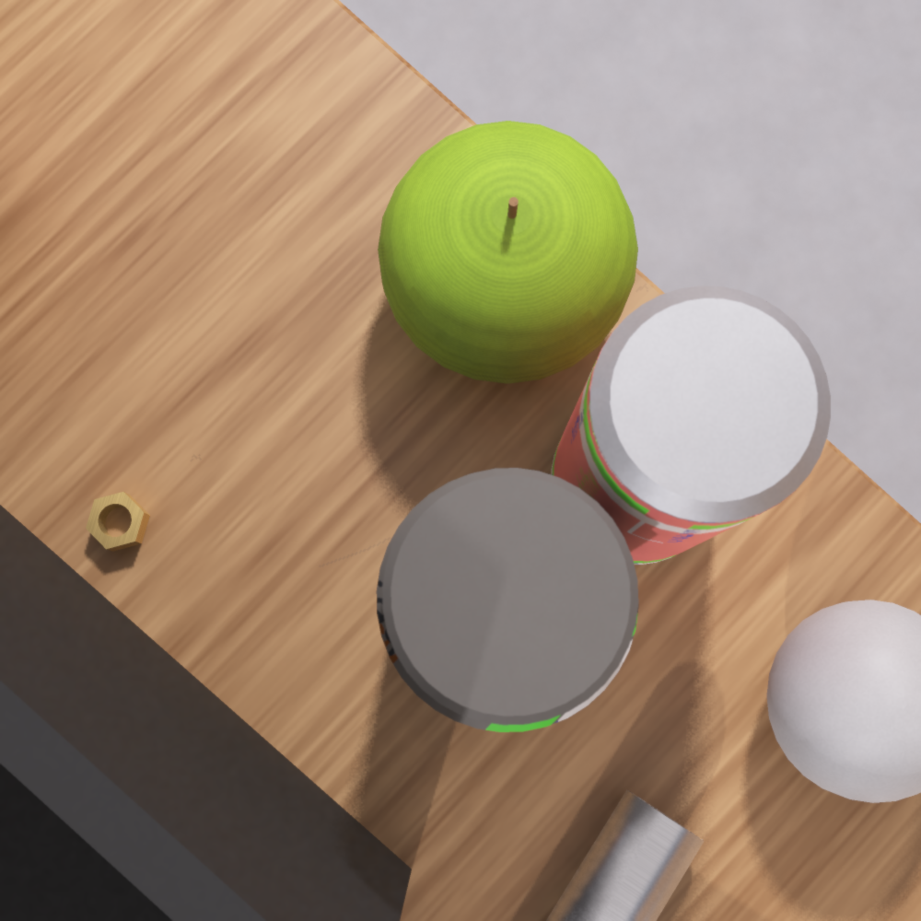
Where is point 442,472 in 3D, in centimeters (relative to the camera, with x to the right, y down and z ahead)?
(-0.6, 0.4, 41.8)

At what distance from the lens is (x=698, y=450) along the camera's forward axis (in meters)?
0.283

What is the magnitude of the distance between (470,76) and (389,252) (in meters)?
0.917

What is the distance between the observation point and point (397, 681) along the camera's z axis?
16.07 inches

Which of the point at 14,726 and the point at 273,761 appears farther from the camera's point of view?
the point at 273,761

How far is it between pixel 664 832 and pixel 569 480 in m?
0.107

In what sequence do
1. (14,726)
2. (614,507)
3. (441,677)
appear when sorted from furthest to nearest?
(614,507) → (441,677) → (14,726)

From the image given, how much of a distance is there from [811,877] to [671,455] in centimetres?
18.3

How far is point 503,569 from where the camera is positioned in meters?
0.287

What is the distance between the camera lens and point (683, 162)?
1229 millimetres

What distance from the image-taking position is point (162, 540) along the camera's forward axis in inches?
16.33

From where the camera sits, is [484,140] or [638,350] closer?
[638,350]

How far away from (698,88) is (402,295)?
94.8cm

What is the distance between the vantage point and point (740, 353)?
0.940ft

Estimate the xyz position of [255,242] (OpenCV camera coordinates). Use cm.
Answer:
(-6.7, -7.1, 42.9)

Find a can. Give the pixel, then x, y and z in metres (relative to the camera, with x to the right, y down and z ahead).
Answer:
[696,418], at (0.051, -0.009, 0.284)

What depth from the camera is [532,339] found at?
36.7cm

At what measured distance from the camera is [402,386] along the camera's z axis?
0.422 metres

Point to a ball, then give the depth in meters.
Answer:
(852, 700), 0.354 meters
